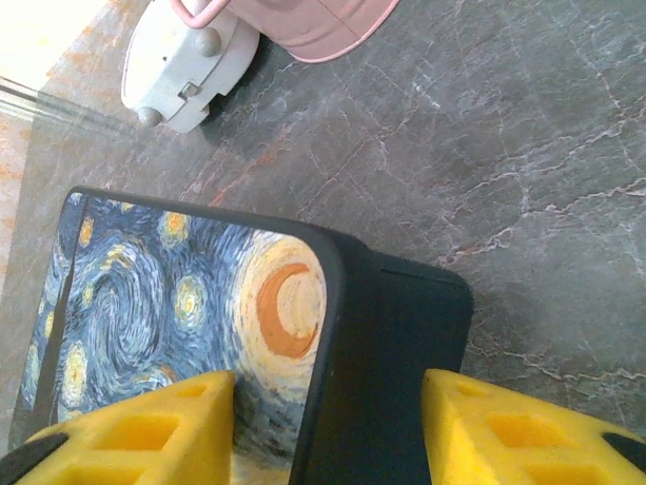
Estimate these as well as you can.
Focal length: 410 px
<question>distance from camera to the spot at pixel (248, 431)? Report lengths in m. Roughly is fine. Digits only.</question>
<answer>0.09</answer>
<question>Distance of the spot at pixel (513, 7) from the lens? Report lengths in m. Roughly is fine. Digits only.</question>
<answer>0.14</answer>
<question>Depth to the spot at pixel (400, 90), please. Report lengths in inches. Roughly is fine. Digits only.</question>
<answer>7</answer>
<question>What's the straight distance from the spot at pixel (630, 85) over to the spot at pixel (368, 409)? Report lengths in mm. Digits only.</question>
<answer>117</answer>
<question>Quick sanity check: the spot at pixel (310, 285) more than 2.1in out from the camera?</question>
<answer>Yes</answer>
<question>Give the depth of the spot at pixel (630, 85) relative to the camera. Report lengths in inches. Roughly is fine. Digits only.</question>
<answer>5</answer>
